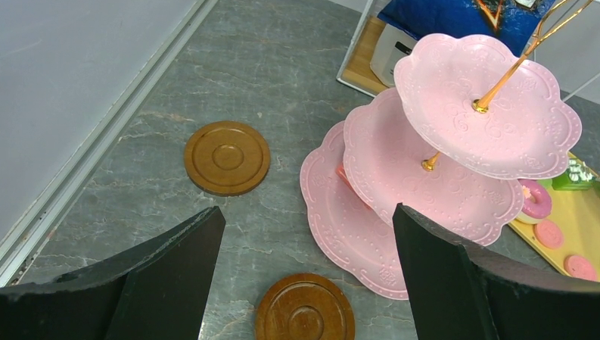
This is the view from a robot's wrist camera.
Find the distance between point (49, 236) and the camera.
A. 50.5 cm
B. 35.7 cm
B

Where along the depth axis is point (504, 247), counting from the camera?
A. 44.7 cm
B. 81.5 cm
A

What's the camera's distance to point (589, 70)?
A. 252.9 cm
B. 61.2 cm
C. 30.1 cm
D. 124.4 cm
B

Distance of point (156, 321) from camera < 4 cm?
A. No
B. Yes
A

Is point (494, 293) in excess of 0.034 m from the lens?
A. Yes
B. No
A

